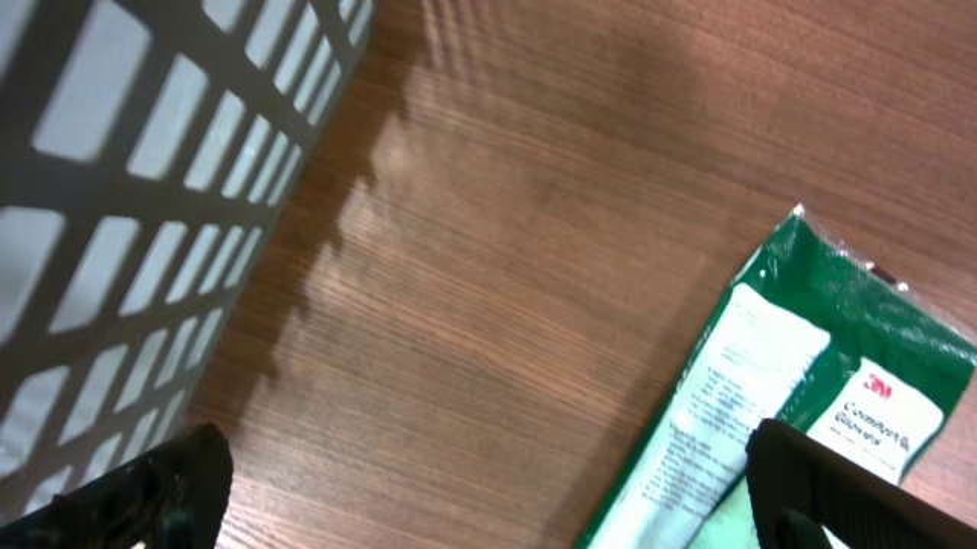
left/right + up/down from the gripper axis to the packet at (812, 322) Right: 161 mm and down: 57 mm.
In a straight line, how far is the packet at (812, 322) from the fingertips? 221 mm.
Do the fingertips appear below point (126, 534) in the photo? No.
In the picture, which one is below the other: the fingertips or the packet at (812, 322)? The fingertips.
